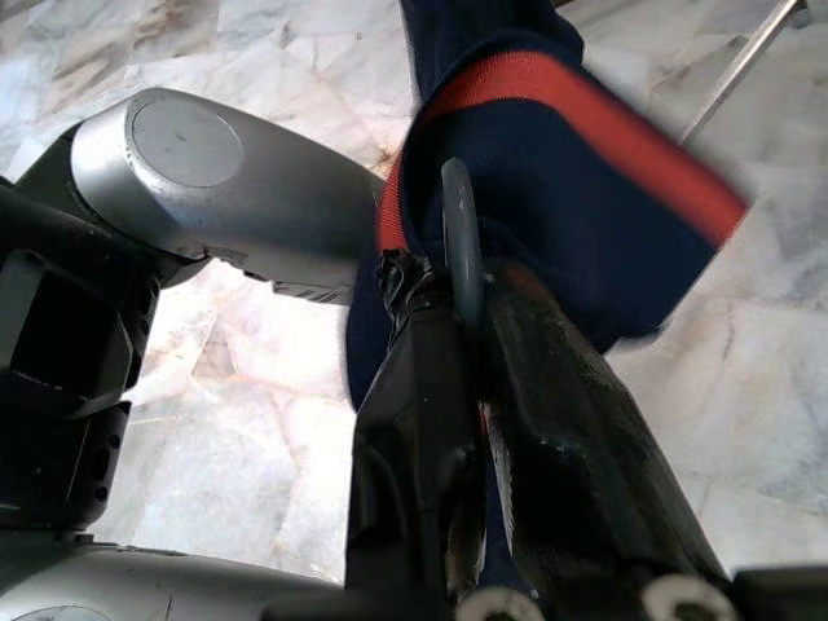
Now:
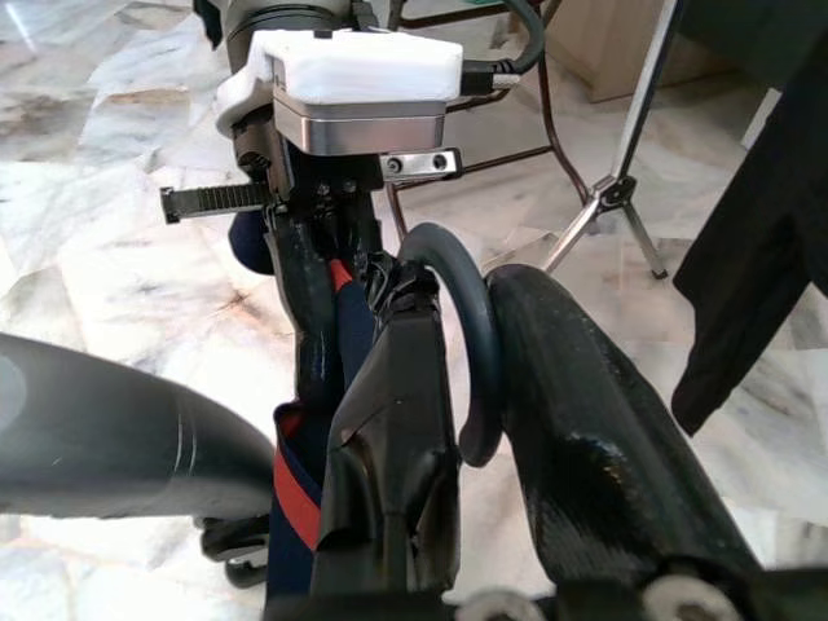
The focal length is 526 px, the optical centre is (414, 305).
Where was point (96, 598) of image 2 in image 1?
[301, 421]
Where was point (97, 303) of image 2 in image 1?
hidden
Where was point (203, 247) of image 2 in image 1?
[345, 112]
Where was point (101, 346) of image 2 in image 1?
hidden
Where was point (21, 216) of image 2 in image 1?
hidden
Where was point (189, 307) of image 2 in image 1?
hidden
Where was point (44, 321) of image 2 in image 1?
hidden
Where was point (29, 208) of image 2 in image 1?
hidden
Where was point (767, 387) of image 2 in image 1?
out of view
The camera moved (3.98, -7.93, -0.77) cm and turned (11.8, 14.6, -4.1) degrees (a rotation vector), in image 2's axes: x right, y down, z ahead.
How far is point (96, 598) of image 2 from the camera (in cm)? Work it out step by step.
Match in image 1: (301, 421)
Lens distortion: small
Without the rotation = (301, 421) rotated by (-11.8, -14.6, 4.1) degrees = (120, 545)
Shift in y = 545 - 598 = -53 px
Pixels from centre = 545 - 305 = 240 px
Depth = (focal length * move down - pixels from centre * move ahead) / shift = (526 * (-7.93) - 240 * (-0.77)) / (-53) = (-4171.18 - (-184.8)) / (-53) = -3986.38 / (-53) = 75.2 cm
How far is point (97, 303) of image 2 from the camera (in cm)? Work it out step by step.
Match in image 1: hidden, so can't triangulate
Depth by eye ~ 106.1 cm
